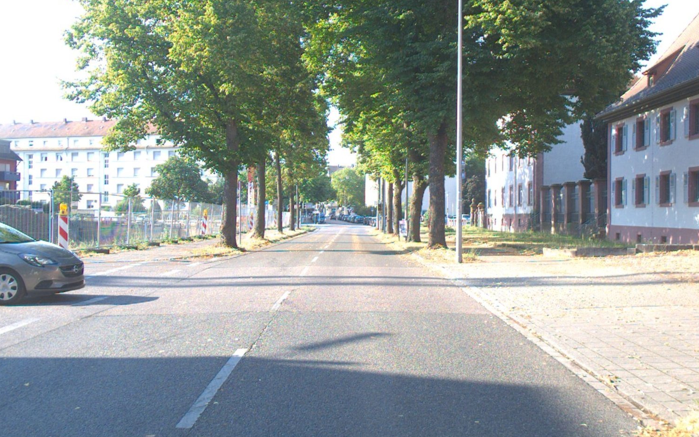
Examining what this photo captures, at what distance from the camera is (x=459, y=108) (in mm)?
26139

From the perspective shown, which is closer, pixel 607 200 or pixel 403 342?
pixel 403 342

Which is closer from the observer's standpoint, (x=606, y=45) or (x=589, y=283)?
(x=589, y=283)

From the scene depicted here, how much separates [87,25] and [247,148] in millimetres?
8274

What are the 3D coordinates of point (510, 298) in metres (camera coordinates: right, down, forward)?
(2.72, 1.28, 12.72)

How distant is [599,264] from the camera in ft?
61.6

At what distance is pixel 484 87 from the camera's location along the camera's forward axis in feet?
86.6

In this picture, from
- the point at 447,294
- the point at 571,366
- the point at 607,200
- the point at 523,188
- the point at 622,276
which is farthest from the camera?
the point at 523,188

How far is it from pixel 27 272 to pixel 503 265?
38.5 ft

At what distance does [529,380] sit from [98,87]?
29.3 m

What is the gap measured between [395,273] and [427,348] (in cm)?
925

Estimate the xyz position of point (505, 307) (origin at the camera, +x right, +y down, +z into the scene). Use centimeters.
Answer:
(237, 129, 1147)

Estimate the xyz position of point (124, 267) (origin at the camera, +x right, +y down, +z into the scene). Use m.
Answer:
(-6.04, 1.25, 20.42)

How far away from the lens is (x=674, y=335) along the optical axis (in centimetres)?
874

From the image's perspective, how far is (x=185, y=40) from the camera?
24935mm

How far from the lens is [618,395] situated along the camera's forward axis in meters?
6.04

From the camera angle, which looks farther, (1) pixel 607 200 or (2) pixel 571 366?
(1) pixel 607 200

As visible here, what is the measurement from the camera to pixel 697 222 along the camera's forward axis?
33568 millimetres

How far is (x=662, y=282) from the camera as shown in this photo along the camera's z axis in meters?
14.0

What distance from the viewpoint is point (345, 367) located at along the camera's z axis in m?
7.11

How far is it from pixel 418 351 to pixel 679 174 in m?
31.5

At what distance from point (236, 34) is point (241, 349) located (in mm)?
18753

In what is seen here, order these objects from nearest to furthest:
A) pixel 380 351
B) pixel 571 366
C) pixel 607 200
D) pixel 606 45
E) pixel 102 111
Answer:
pixel 571 366
pixel 380 351
pixel 606 45
pixel 102 111
pixel 607 200
